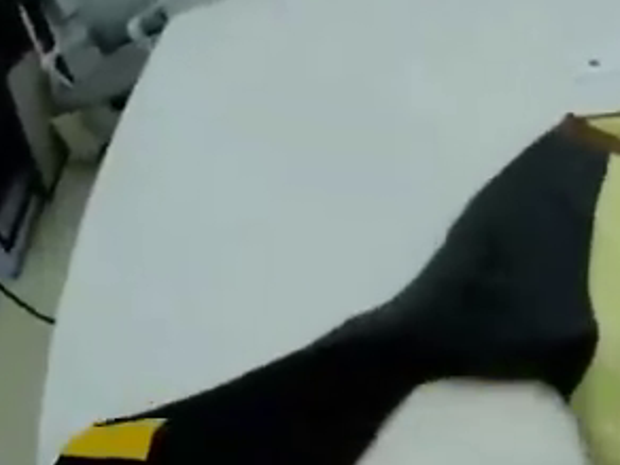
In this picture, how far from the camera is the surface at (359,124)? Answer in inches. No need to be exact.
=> 14 inches or so.
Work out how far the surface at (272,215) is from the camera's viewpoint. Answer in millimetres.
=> 301 millimetres from the camera.
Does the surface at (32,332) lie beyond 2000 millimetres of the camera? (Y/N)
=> N
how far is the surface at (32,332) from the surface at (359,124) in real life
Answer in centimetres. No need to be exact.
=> Just about 169 centimetres.
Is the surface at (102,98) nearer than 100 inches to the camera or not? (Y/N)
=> Y
